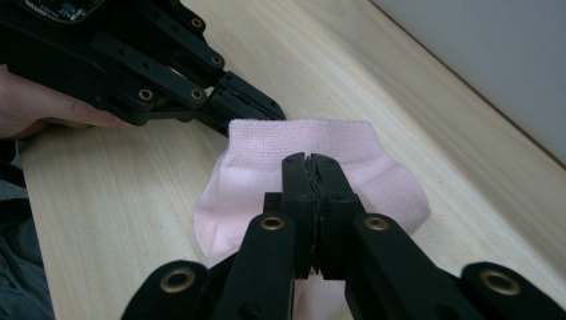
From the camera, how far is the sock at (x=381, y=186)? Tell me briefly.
That's 10.2 cm.
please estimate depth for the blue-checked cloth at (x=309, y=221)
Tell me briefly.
No blue-checked cloth in view, so I can't say.
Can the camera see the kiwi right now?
No.
